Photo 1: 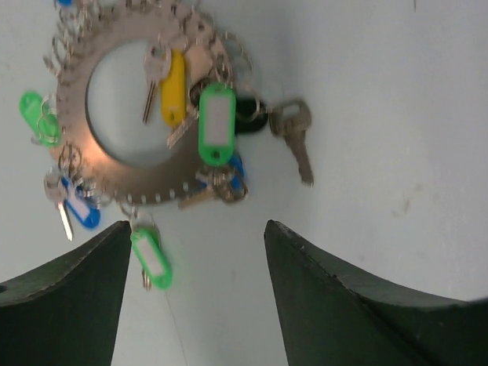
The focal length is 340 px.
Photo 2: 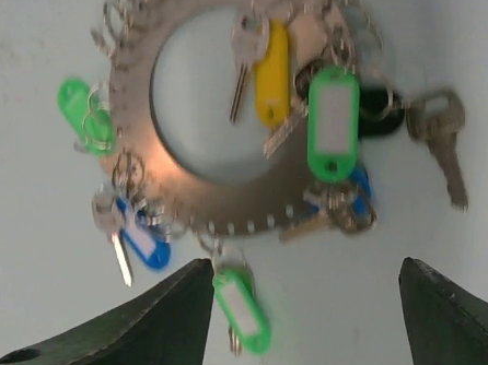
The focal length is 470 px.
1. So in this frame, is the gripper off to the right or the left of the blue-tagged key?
Right
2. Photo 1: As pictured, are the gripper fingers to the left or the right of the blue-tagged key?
Right
